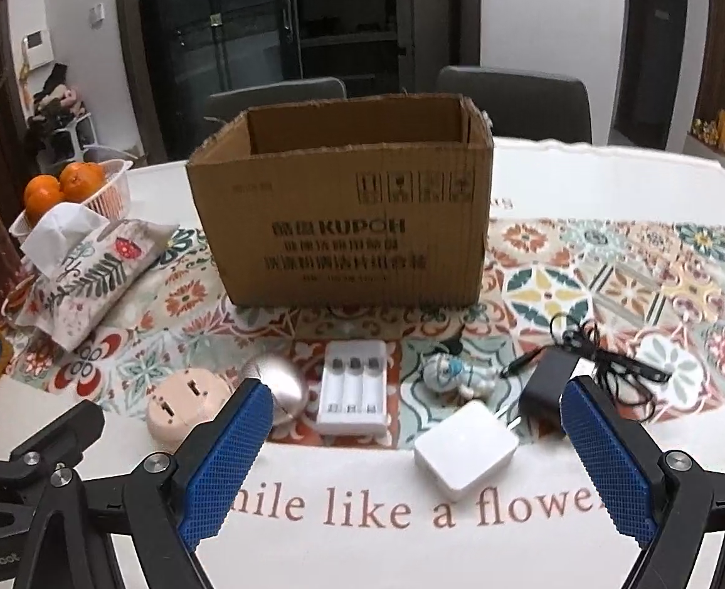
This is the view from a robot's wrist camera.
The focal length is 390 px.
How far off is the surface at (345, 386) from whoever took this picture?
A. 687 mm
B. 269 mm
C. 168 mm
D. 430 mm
B
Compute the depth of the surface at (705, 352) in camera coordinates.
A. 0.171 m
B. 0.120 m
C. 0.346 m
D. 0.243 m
D
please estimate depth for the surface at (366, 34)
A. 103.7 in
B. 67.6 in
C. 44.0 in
A
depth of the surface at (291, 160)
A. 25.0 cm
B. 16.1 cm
A
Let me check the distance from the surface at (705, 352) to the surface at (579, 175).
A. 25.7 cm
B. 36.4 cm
B
